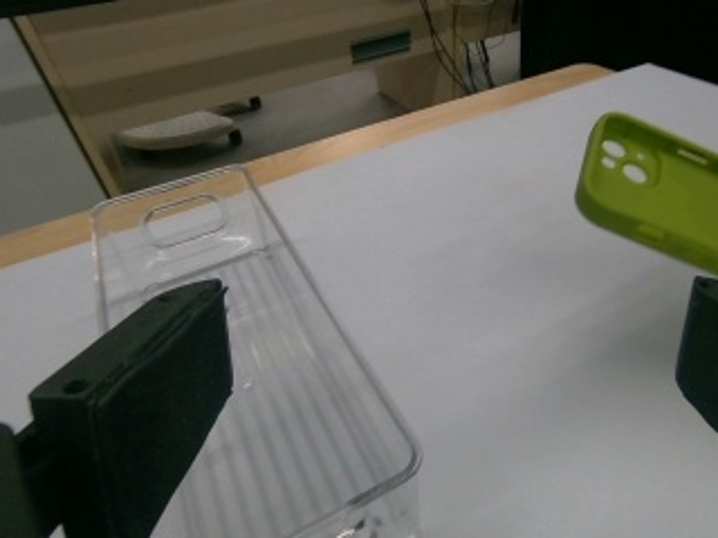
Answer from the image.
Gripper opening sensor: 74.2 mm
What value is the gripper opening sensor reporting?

The gripper opening sensor reads 74.2 mm.

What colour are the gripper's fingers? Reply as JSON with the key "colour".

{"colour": "black"}

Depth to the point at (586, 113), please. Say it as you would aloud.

fifty-one centimetres

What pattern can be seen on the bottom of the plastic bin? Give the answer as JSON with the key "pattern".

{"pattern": "parallel ridges"}

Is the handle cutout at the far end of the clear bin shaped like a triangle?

No, the cutout is a rounded oblong, not a triangle.

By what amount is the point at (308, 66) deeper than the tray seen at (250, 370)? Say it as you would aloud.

one hundred twenty-two centimetres

